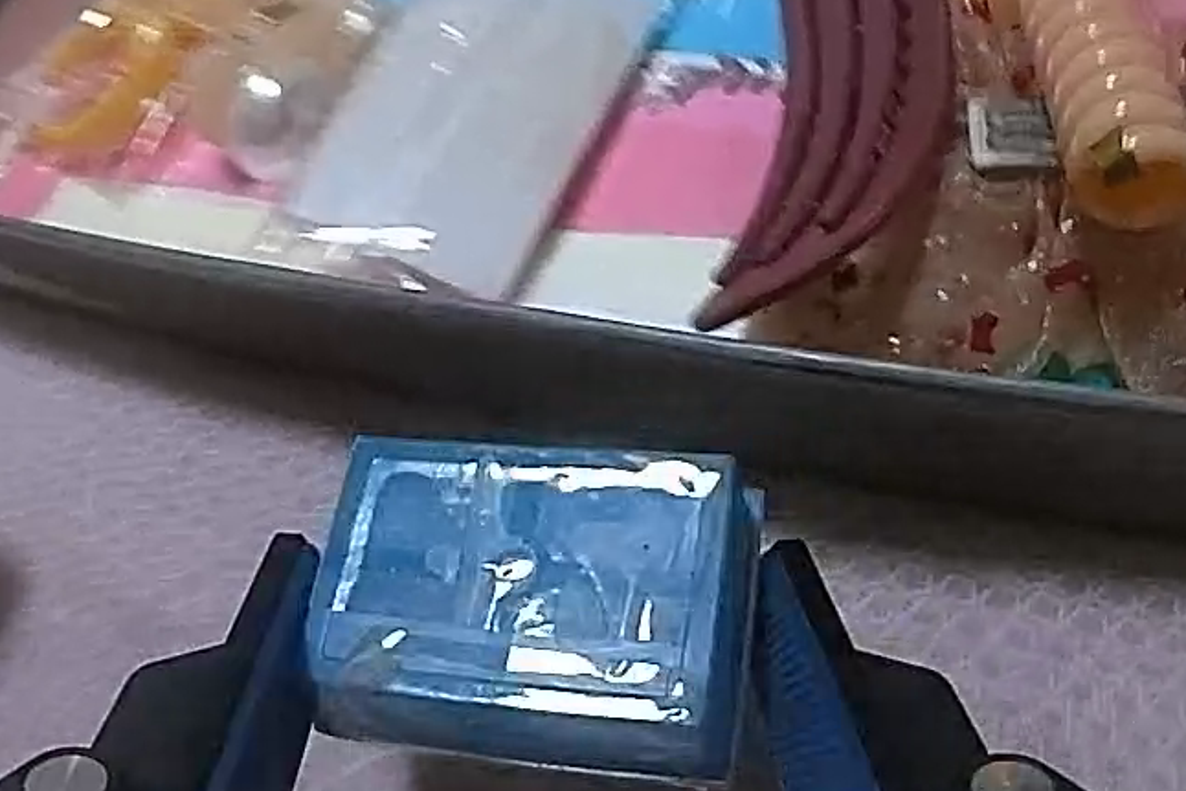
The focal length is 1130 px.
Q1. Measure the width of the blue box from the image.
A) 2.1 cm B) 4.3 cm
A1. B) 4.3 cm

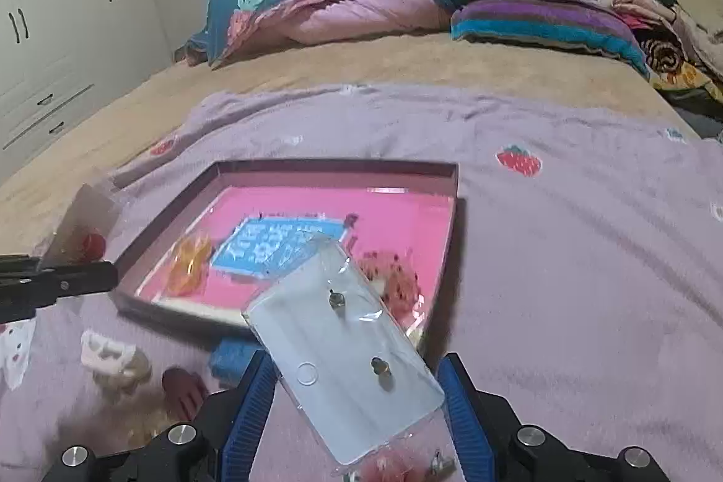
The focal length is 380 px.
Q2. Measure the width of the carded earring packet from the image.
A) 2.5 cm B) 4.0 cm
A2. B) 4.0 cm

